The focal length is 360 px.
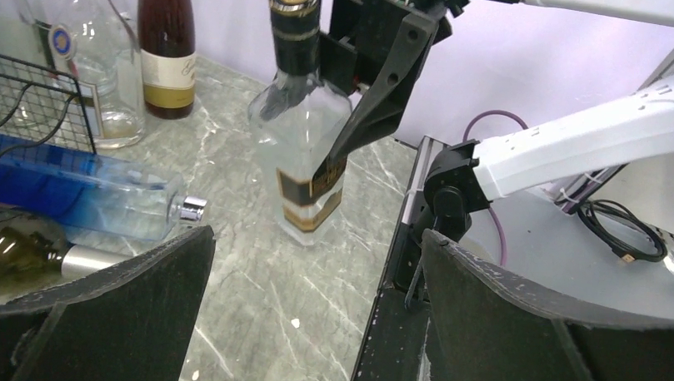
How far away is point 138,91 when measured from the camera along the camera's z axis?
1.538 ft

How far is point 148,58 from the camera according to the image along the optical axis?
0.49 m

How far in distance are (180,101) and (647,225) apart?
2.925ft

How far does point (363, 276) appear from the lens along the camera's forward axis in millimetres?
445

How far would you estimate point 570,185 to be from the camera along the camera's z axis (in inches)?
26.92

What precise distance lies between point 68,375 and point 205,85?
65.6 cm

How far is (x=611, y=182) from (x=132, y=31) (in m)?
0.89

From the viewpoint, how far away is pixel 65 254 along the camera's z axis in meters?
0.30

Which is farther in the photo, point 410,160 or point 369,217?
point 410,160

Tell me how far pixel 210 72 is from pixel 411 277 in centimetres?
53.1

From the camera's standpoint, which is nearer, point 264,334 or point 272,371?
point 272,371

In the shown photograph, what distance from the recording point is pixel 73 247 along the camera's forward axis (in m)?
0.30

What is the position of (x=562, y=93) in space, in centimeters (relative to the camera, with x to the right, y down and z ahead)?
(38.7, -16.6, 61.9)

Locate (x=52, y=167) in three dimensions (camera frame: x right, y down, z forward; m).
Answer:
(-0.273, -0.022, 0.336)

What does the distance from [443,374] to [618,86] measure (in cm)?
54.4

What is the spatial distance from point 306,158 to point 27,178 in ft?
0.89

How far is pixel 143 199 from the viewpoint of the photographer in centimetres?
34.2

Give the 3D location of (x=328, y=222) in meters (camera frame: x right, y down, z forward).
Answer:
(-0.009, 0.036, 0.402)

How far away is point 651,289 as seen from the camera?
0.59 metres

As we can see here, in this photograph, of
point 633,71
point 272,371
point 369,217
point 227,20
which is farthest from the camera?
point 227,20

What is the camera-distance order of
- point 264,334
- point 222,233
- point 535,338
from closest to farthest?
1. point 535,338
2. point 264,334
3. point 222,233

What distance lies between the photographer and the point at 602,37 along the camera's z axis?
557 mm
